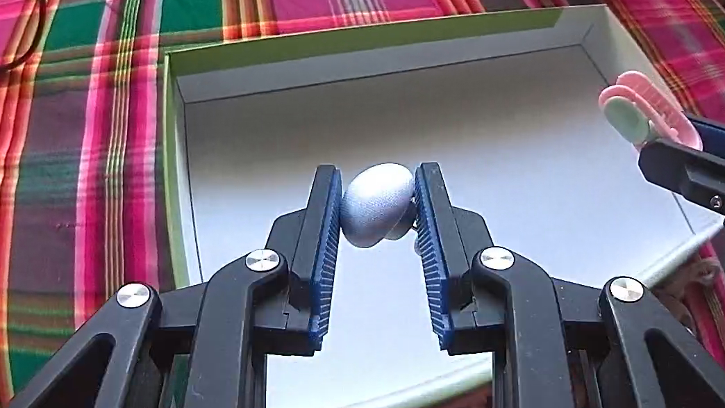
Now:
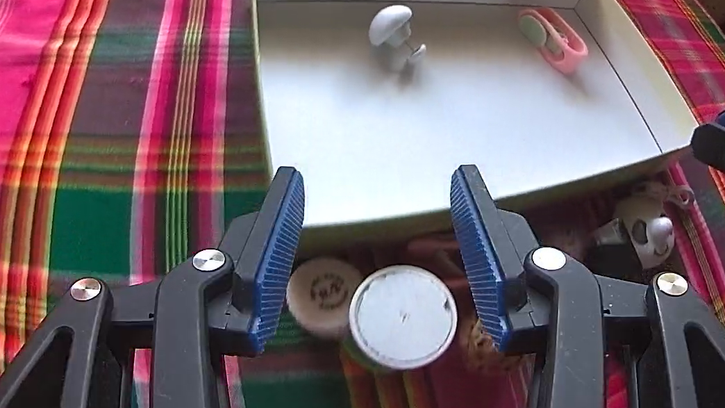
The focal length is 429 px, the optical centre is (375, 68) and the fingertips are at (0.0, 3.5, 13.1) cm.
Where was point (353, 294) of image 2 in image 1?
out of view
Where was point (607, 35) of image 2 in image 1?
[621, 74]
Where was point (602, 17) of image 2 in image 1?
[614, 53]
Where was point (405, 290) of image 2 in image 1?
out of view
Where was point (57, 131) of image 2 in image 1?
out of view
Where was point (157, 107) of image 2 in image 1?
[87, 257]
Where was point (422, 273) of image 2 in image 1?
out of view
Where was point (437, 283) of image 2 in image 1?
out of view
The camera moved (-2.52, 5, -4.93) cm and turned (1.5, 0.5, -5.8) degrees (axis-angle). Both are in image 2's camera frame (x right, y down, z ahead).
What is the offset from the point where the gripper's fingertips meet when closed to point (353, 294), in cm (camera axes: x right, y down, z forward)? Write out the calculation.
Same point in image 1: out of view, so can't triangulate
Depth by eye ≈ 12.7 cm
Right of the camera ≈ -0.7 cm
Down from the camera ≈ 7.4 cm
Offset = (right, down, depth) - fingertips = (-0.7, 7.4, 12.7) - (0.0, 3.5, 13.1) = (-0.7, 3.9, -0.4) cm
Between the fingers? no
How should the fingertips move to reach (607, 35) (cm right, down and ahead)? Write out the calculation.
Same point in image 1: (621, 74)
Lens distortion: too large to triangulate
Depth by eye ≈ 27.4 cm
Right of the camera ≈ 16.6 cm
Down from the camera ≈ -2.3 cm
Offset = (right, down, depth) - fingertips = (16.6, -2.3, 27.4) - (0.0, 3.5, 13.1) = (16.6, -5.8, 14.3) cm
Between the fingers? no
